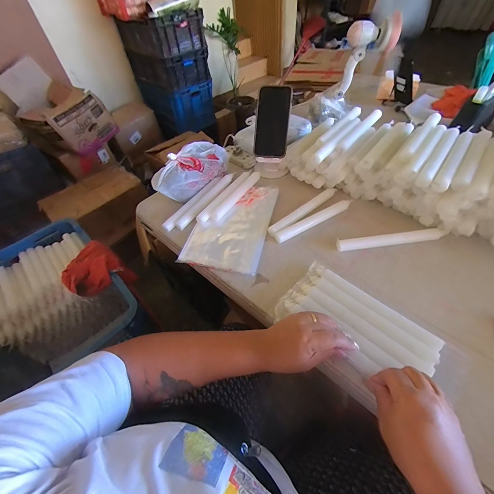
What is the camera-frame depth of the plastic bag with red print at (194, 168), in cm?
59.4
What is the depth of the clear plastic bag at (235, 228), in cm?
52.6
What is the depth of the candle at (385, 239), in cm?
46.3
